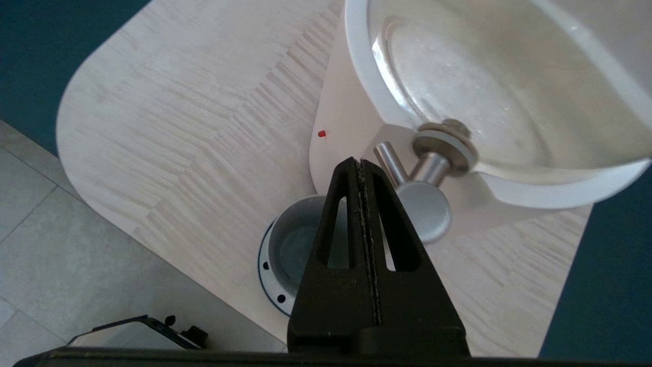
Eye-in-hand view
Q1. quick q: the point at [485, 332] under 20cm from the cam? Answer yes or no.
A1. no

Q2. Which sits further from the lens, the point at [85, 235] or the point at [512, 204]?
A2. the point at [85, 235]

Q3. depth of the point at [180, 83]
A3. 39.5cm

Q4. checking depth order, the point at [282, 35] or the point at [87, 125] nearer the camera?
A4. the point at [87, 125]

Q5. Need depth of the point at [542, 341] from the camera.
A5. 35.6cm

